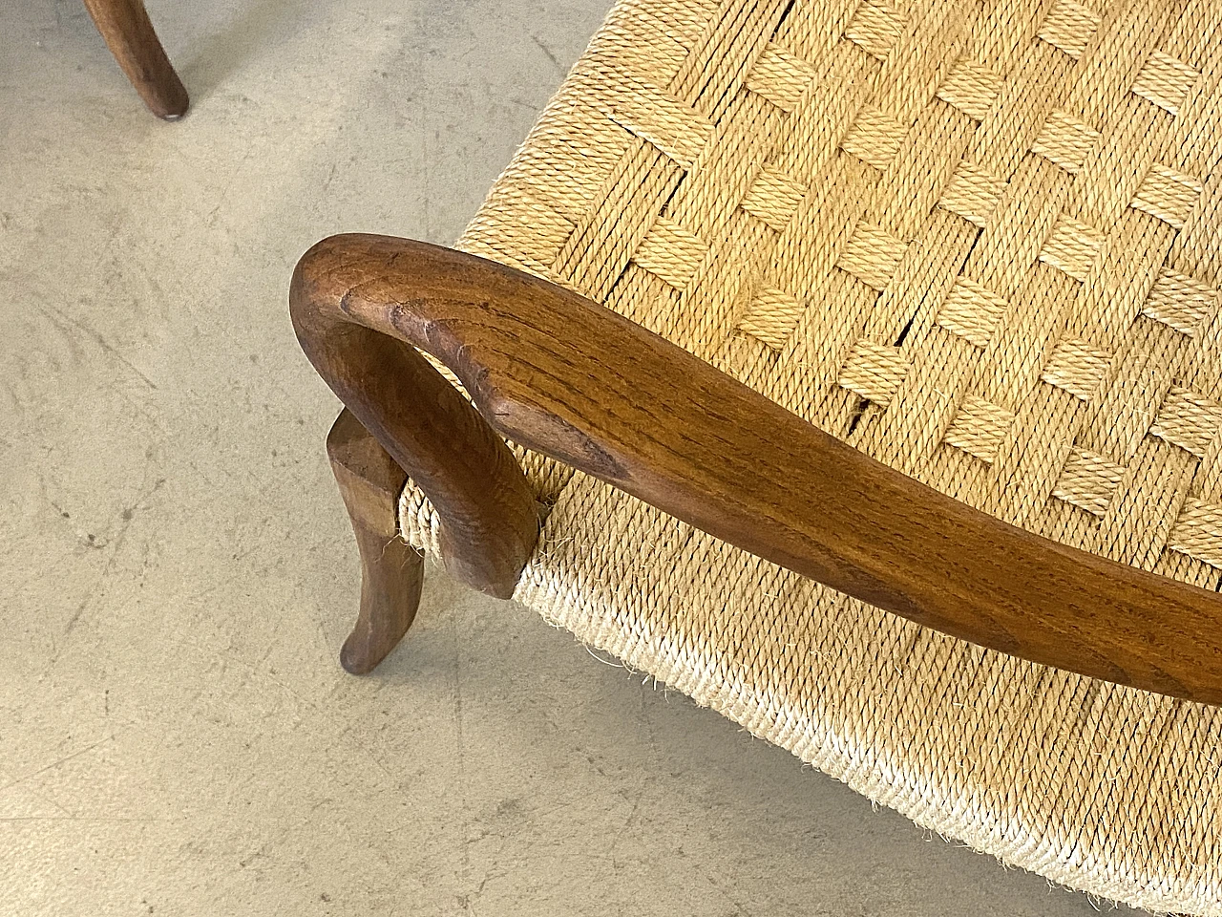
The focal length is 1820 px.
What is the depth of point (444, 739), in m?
1.335
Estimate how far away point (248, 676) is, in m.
1.337
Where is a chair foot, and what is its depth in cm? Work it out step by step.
Pixel: (375, 543)
Edge pixels: (346, 409), (385, 655)
Span in pixels = √((385 − 346)² + (655 − 409)²) = 249 px
Real span ≈ 15.0 cm
Distance from the camera = focal length × real span / span in pixels = 1820 × 15.0 / 249 = 109.6 cm
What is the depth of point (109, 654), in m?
1.335
